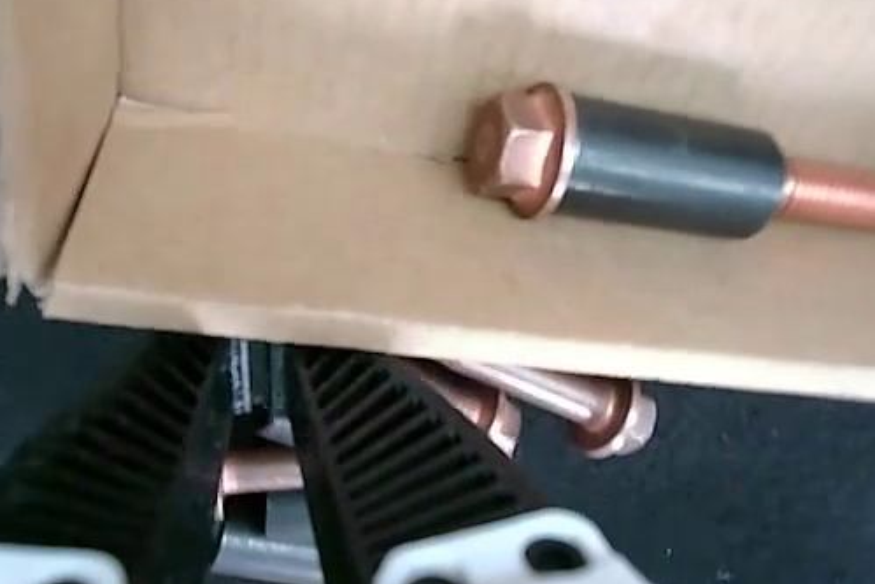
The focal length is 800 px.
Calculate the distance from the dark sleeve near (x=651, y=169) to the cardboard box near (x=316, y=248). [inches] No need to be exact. They're about 2 in apart.
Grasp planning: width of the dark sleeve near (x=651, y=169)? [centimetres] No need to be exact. Probably around 2 cm.
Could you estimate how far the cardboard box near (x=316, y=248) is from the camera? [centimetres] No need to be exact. Estimated at 12 cm.
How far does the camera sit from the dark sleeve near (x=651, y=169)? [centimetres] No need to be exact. 12 cm.
